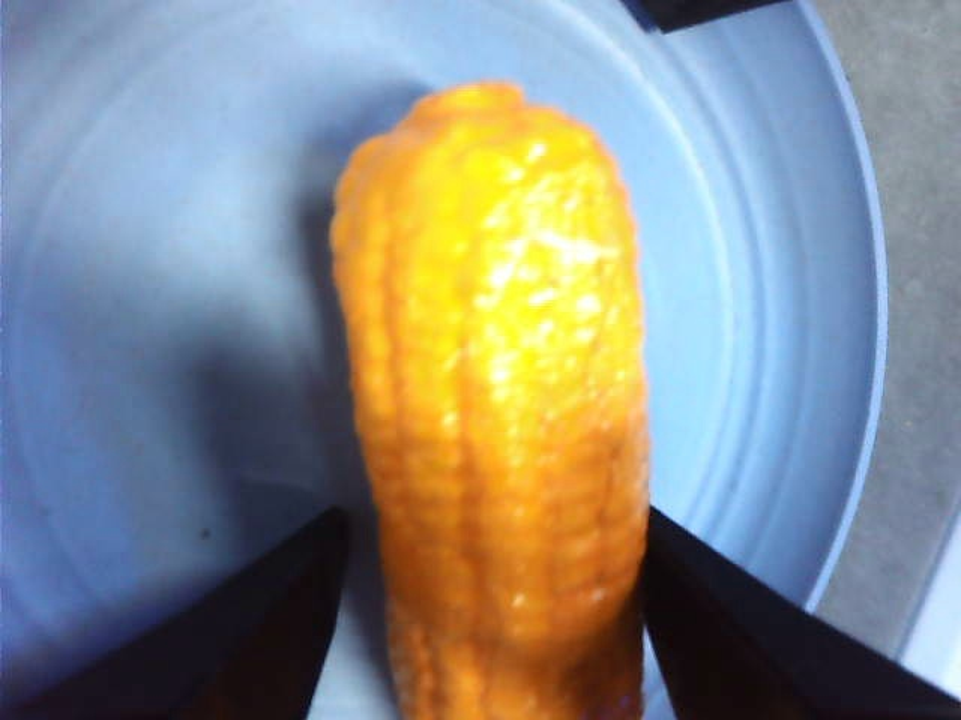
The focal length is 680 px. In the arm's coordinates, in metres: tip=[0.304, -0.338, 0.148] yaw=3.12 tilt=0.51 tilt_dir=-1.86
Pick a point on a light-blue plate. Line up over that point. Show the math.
Light-blue plate: pixel (150, 300)
Going straight down, the gripper lands at: (497, 524)
Gap right in the picture: about -0.059 m
Gap up in the picture: about 0.039 m
Picture right, in the arm's axes = (cos(yaw), sin(yaw)) = (cos(3.12), sin(3.12)) = (-1.000, 0.022)
Picture up, in the arm's axes = (-sin(yaw), cos(yaw)) = (-0.022, -1.000)
Move = gap right * picture right + gap up * picture up = -0.059 * (-1.000, 0.022) + 0.039 * (-0.022, -1.000) = (0.058, -0.040) m
Goal = tip + move = (0.304, -0.338) + (0.058, -0.040) = (0.362, -0.378) m
Length of the move = sqrt(0.058^2 + (-0.040)^2) = 0.070 m
Lined up already (within 0.02 m)? 0.070 >= 0.02, so no
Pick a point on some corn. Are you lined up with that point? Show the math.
Corn: pixel (496, 404)
Going straight down, the gripper lands at: (497, 524)
Gap right in the picture: about -0.005 m
Gap up in the picture: about 0.019 m
Picture right, in the arm's axes = (cos(yaw), sin(yaw)) = (cos(3.12), sin(3.12)) = (-1.000, 0.022)
Picture up, in the arm's axes = (-sin(yaw), cos(yaw)) = (-0.022, -1.000)
Move = gap right * picture right + gap up * picture up = -0.005 * (-1.000, 0.022) + 0.019 * (-0.022, -1.000) = (0.005, -0.019) m
Goal = tip + move = (0.304, -0.338) + (0.005, -0.019) = (0.309, -0.357) m
Length of the move = sqrt(0.005^2 + (-0.019)^2) = 0.01965 m
Lined up (within 0.02 m)? 0.01965 < 0.02, so yes
